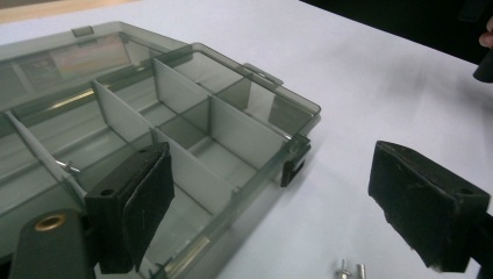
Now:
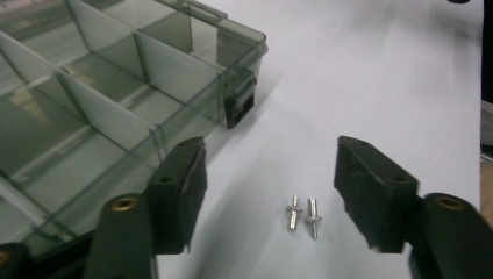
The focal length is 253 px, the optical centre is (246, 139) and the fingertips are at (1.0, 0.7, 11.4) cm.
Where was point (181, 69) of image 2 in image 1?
[247, 131]
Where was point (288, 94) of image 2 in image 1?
[332, 156]
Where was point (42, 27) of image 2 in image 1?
[130, 81]
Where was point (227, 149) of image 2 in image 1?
[278, 207]
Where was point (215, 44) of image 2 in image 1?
[270, 106]
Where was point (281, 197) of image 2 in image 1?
[330, 259]
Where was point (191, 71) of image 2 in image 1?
[256, 134]
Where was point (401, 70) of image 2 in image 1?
[434, 139]
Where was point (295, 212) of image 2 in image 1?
[345, 275]
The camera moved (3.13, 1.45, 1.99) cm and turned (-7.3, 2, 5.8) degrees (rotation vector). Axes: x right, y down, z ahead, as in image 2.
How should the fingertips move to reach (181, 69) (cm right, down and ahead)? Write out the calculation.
Match in image 1: (247, 131)
Lens distortion: small
Corrected for the turn = (247, 131) rotated by (7.3, -2, -5.8) degrees = (236, 99)
Parallax in x = 236 − 181 = 55 px
Pixels from centre = 236 − 246 = -10 px
Depth = (focal length × move right − pixels from centre × move ahead) ÷ parallax = (253 × 3.13 − (-10) × 1.99) ÷ 55 = (791.89 − (-19.9)) ÷ 55 = 811.79 ÷ 55 = 14.8 cm
Right of the camera = (x − centre x) × depth ÷ focal length = (181 − 246) × 14.8 ÷ 253 = -3.8 cm
Down from the camera = (y − centre y) × depth ÷ focal length = (69 − 139) × 14.8 ÷ 253 = -4.1 cm
From the fingertips = (right, down, depth) − fingertips = (-3.8, -4.1, 14.8) − (1.0, 0.7, 11.4) = (-4.8, -4.8, 3.4) cm
Is that point where the fingertips would close? no
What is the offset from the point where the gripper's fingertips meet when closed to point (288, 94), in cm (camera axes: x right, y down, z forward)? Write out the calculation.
Match in image 1: (332, 156)
Lens distortion: small
Corrected for the turn = (332, 156) rotated by (7.3, -2, -5.8) degrees = (322, 116)
Parallax in x = 322 − 288 = 34 px
Pixels from centre = 322 − 246 = 76 px
Depth = (focal length × move right − pixels from centre × move ahead) ÷ parallax = (253 × 3.13 − 76 × 1.99) ÷ 34 = (791.89 − 151.24) ÷ 34 = 640.65 ÷ 34 = 18.8 cm
Right of the camera = (x − centre x) × depth ÷ focal length = (288 − 246) × 18.8 ÷ 253 = 3.1 cm
Down from the camera = (y − centre y) × depth ÷ focal length = (94 − 139) × 18.8 ÷ 253 = -3.3 cm
From the fingertips = (right, down, depth) − fingertips = (3.1, -3.3, 18.8) − (1.0, 0.7, 11.4) = (2.1, -4.0, 7.4) cm
Is that point where the fingertips would close? no
